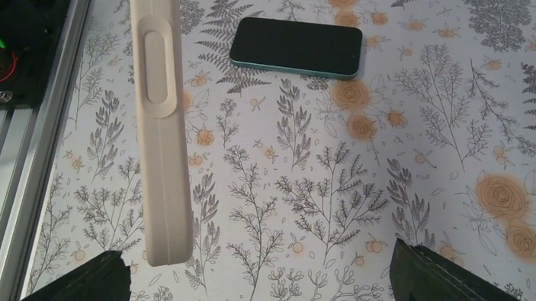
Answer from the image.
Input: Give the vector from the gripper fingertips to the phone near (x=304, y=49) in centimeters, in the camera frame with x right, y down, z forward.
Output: (4.9, -15.1, 27.7)
